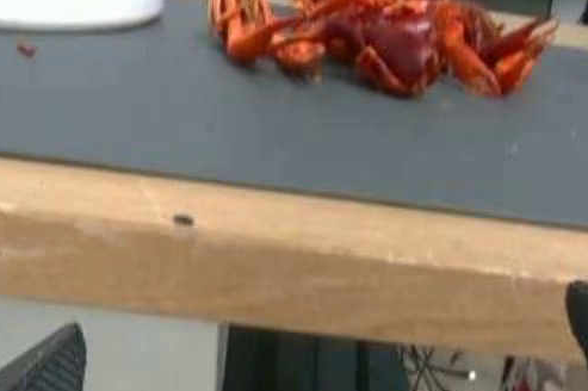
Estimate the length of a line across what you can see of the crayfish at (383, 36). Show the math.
Physical size ≈ 20.2 cm
Edge pixels: (210, 2), (533, 66)
Apparent size = √((533 - 210)² + (66 - 2)²) = 329 px
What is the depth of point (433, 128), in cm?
26.5
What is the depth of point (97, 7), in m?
0.343
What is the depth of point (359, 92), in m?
0.301
